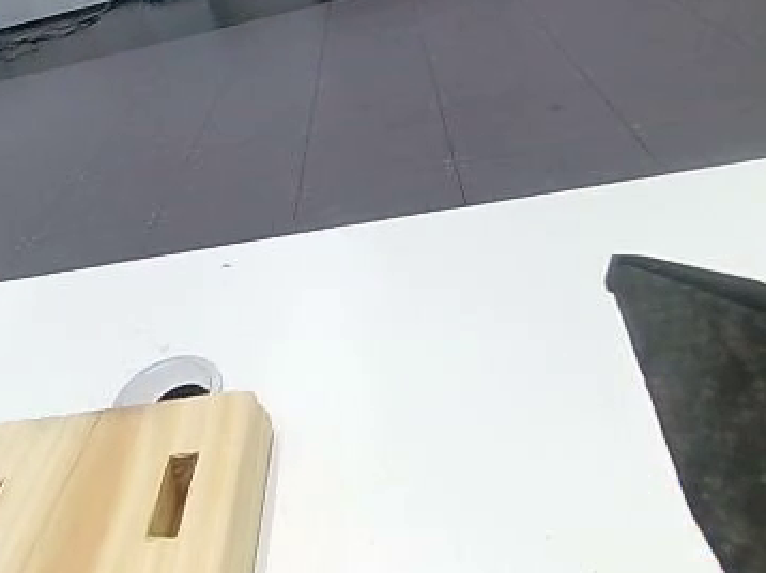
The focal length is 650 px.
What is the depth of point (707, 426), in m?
0.075
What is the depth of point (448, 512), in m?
0.240
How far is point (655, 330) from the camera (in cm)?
8.5
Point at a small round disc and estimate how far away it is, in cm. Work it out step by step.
Position in the image: (182, 379)
Edge pixels: (124, 386), (219, 370)
Apparent size = √((219 - 124)² + (386 - 370)²) = 96 px
Real size ≈ 5.2 cm
Distance from the camera = focal length · real size / apparent size = 650 · 5.2 / 96 = 35.2 cm
